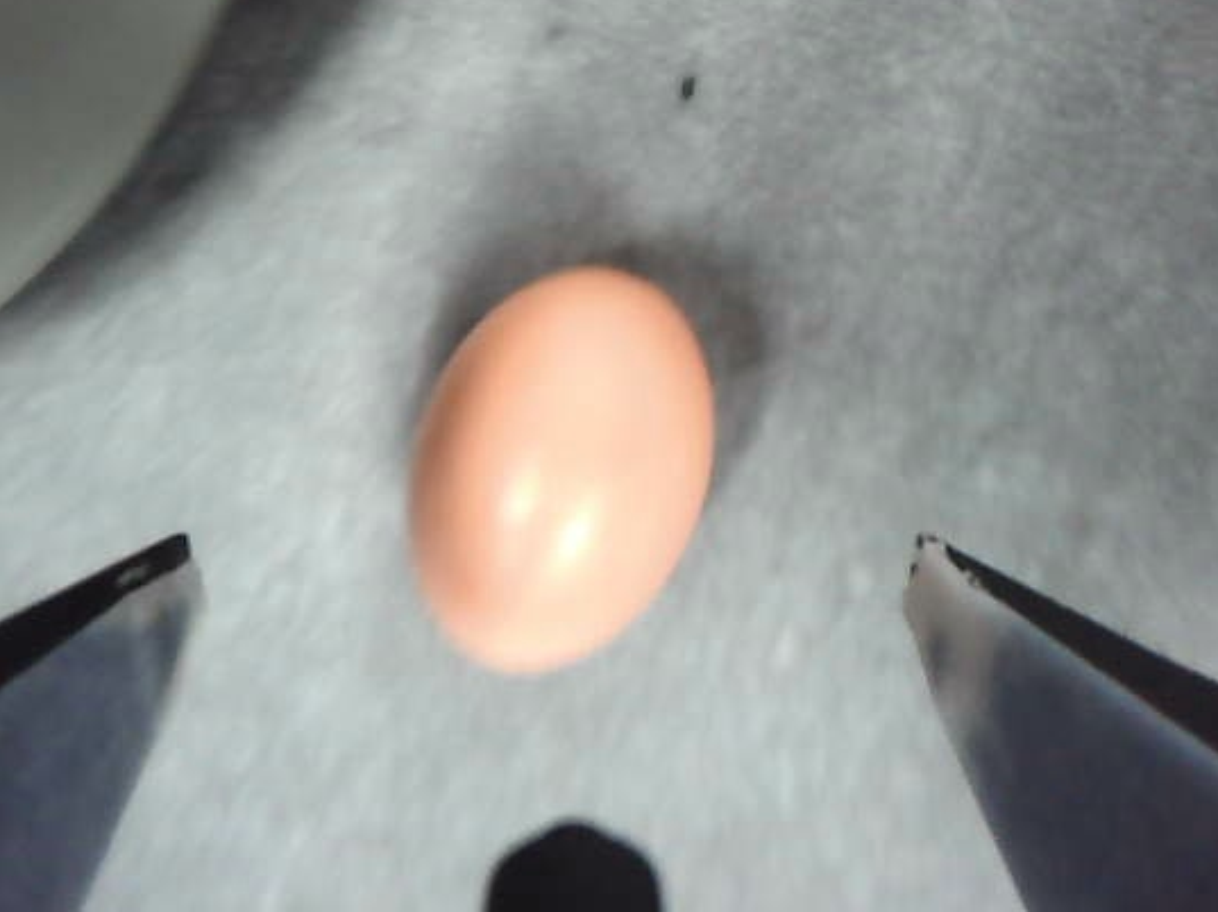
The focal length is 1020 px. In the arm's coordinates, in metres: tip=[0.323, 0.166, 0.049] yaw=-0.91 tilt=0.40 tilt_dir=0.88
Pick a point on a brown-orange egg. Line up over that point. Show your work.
Brown-orange egg: at (563, 466)
Spot straight below the gripper: (560, 553)
Gap right in the image ~ 0.000 m
Gap up in the image ~ 0.011 m
Image right, in the arm's axes = (cos(yaw), sin(yaw)) = (cos(-0.91), sin(-0.91)) = (0.614, -0.790)
Image up, in the arm's axes = (-sin(yaw), cos(yaw)) = (0.790, 0.614)
Move = gap right * image right + gap up * image up = 0.000 * (0.614, -0.790) + 0.011 * (0.790, 0.614) = (0.009, 0.007) m
Goal = tip + move = (0.323, 0.166) + (0.009, 0.007) = (0.332, 0.173) m
Distance to move = sqrt(0.009**2 + 0.007**2) = 0.011 m
Lined up already (within 0.02 m)? 0.011 < 0.02, so yes
